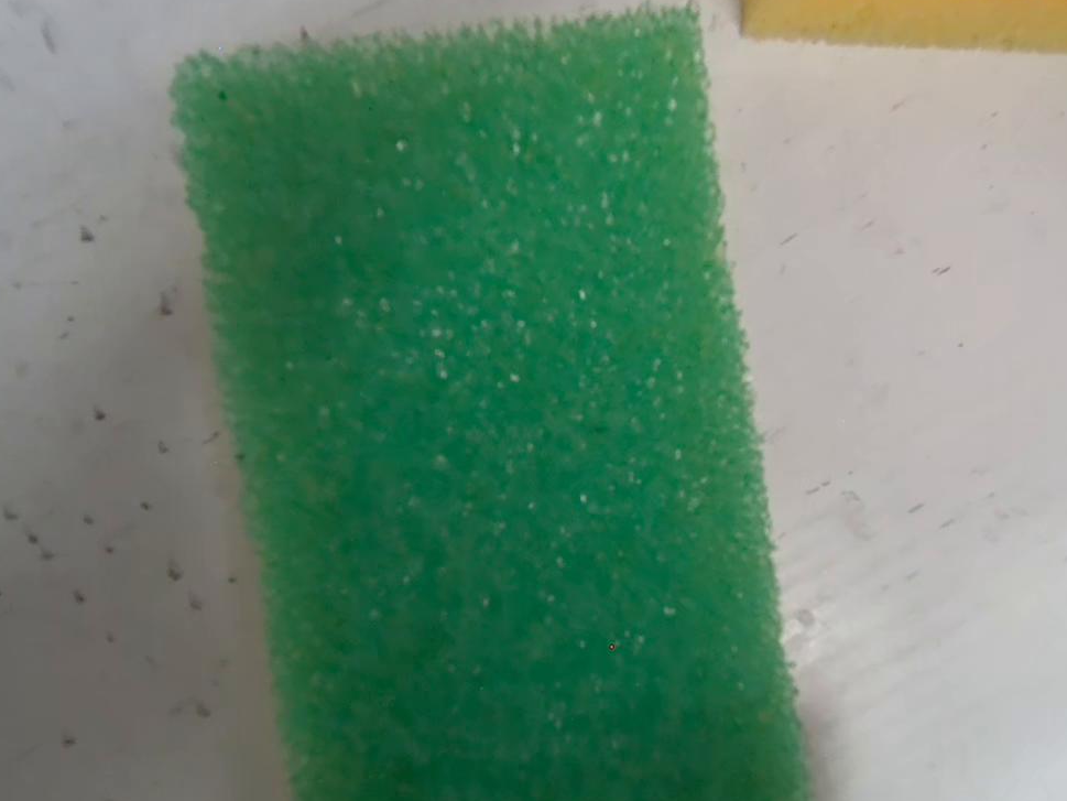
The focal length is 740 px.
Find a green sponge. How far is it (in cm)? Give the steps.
Location: (494, 501)
Edge pixels: (254, 539), (761, 464)
Size in pixels = √((761 − 254)² + (539 − 464)²) = 513 px
Real size ≈ 6.5 cm
Distance = focal length × real size / size in pixels = 740 × 6.5 / 513 = 9.4 cm
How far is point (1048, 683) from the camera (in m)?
0.127
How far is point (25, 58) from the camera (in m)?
0.106
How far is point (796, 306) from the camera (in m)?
0.121
